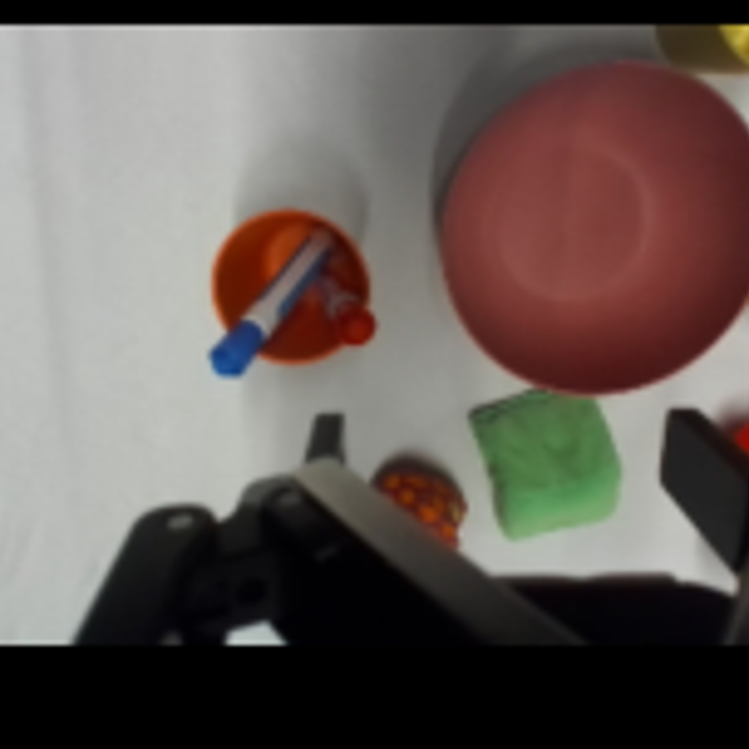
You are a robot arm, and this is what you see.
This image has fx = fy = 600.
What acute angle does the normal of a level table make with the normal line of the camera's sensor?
18 deg.
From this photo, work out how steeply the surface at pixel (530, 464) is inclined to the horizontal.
42 deg.
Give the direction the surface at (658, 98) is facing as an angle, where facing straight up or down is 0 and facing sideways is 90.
69 deg.
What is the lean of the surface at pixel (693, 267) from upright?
28 deg.
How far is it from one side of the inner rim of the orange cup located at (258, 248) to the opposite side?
7.4 cm.
